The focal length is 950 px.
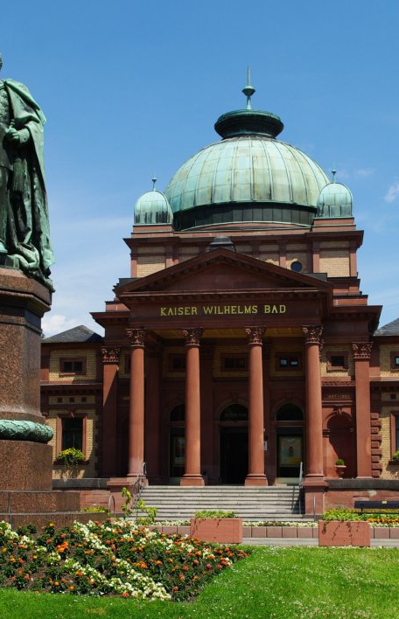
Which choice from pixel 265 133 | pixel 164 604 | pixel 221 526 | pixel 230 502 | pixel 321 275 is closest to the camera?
pixel 164 604

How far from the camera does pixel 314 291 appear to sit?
4921cm

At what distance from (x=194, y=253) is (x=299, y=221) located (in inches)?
301

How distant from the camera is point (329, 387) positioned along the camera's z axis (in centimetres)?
5430

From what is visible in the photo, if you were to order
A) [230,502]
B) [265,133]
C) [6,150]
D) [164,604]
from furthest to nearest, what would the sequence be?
1. [265,133]
2. [230,502]
3. [6,150]
4. [164,604]

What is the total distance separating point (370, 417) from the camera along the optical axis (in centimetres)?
5439

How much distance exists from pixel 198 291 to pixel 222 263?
1.95 m

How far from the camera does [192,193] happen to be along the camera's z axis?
66.3 meters

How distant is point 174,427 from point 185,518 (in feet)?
52.1

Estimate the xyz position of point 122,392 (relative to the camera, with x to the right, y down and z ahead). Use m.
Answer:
(-4.62, 4.99, 56.72)

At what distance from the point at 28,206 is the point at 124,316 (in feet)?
132

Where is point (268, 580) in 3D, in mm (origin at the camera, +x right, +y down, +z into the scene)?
(1049, 4133, 14465)

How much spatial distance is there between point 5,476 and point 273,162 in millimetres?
53914

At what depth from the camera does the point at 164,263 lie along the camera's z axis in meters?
61.7

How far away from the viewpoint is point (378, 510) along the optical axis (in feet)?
126

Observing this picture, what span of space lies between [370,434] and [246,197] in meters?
19.0

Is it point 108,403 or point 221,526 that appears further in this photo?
point 108,403

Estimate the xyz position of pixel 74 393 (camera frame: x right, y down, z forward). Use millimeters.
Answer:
(-7629, 5165, 58108)

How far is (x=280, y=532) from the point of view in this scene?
29676mm

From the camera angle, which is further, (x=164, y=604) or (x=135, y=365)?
(x=135, y=365)

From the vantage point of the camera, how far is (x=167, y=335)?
5352 cm

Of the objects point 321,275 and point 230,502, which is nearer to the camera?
point 230,502

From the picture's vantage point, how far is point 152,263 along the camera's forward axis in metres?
62.0
